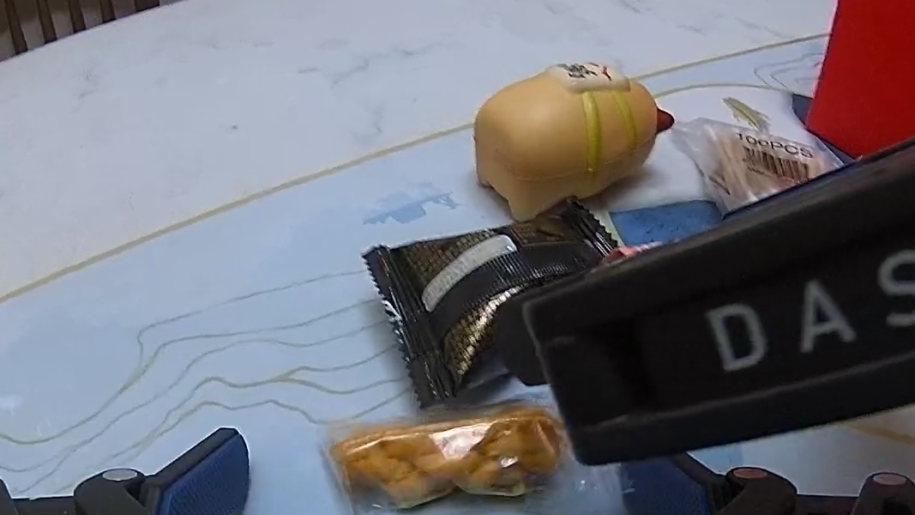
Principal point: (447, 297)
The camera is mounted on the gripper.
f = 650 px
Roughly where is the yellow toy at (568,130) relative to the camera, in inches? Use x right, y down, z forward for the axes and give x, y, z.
(1.8, -2.0, 8.4)
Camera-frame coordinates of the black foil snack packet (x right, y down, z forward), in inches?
(0.1, 0.1, 6.7)
